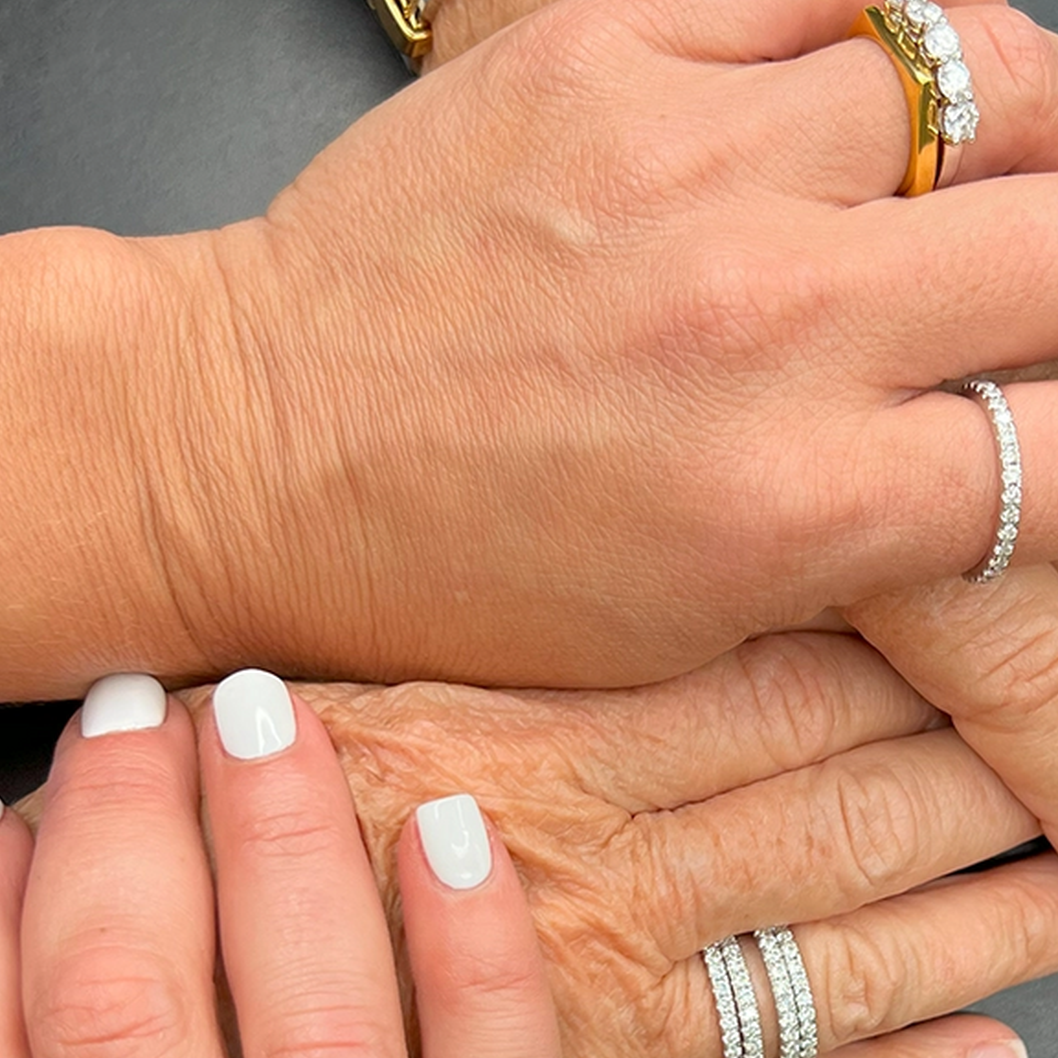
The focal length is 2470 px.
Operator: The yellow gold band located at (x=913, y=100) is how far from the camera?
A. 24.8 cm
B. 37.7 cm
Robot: A
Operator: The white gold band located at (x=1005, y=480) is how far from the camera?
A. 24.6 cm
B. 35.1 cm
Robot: A
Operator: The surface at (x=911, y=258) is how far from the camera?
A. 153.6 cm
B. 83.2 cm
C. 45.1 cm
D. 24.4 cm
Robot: D
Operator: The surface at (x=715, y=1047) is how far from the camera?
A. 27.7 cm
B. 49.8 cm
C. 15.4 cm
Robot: A
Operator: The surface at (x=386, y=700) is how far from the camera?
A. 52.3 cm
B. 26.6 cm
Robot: B
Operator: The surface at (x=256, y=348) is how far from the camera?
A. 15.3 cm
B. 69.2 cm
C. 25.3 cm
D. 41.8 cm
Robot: C
